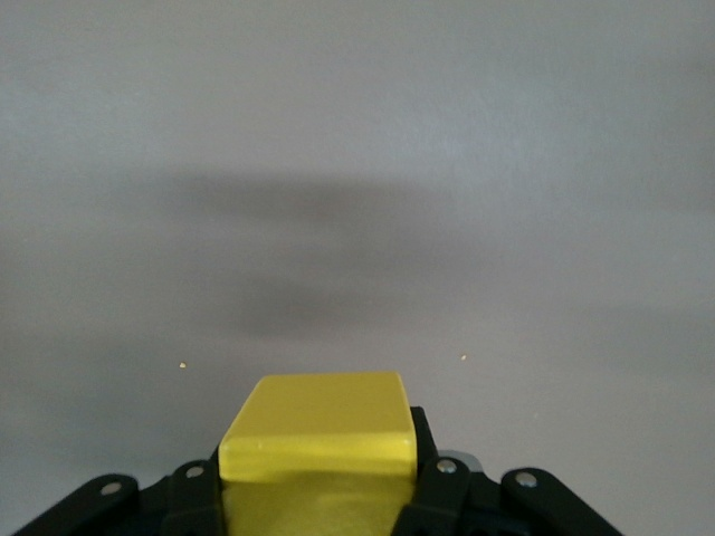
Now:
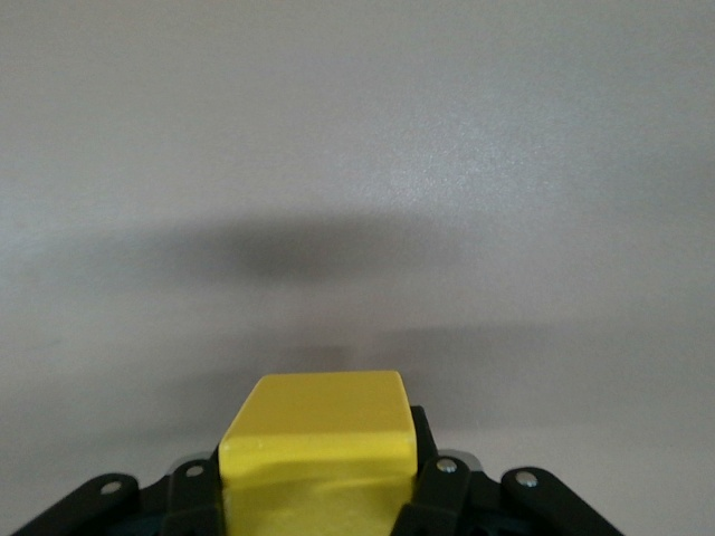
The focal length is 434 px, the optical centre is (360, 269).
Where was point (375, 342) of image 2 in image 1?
[396, 216]
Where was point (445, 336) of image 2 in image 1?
[437, 220]
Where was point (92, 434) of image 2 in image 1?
[216, 239]
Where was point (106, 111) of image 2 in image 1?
[268, 43]
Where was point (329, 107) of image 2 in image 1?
[400, 69]
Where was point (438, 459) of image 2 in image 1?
on the gripper
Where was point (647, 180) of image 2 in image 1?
[575, 151]
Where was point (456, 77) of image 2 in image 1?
[478, 66]
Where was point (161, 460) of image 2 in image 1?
[254, 263]
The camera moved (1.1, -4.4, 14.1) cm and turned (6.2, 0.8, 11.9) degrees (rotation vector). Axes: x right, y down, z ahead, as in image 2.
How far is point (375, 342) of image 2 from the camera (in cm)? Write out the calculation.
Match in image 1: (396, 216)
Lens distortion: small
Corrected for the turn = (396, 216) rotated by (-6.2, -0.8, -11.9) degrees = (383, 257)
Parallax in y = 257 - 342 = -85 px
Pixels from centre = 257 - 269 = -12 px
Depth = (focal length * move down - pixels from centre * move ahead) / parallax = (434 * (-4.4) - (-12) * 14.1) / (-85) = (-1909.6 - (-169.2)) / (-85) = -1740.4 / (-85) = 20.5 cm
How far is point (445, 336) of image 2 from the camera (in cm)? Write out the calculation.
Match in image 1: (437, 220)
Lens distortion: small
Corrected for the turn = (437, 220) rotated by (-6.2, -0.8, -11.9) degrees = (423, 253)
Parallax in y = 253 - 336 = -83 px
Pixels from centre = 253 - 269 = -16 px
Depth = (focal length * move down - pixels from centre * move ahead) / parallax = (434 * (-4.4) - (-16) * 14.1) / (-83) = (-1909.6 - (-225.6)) / (-83) = -1684 / (-83) = 20.3 cm
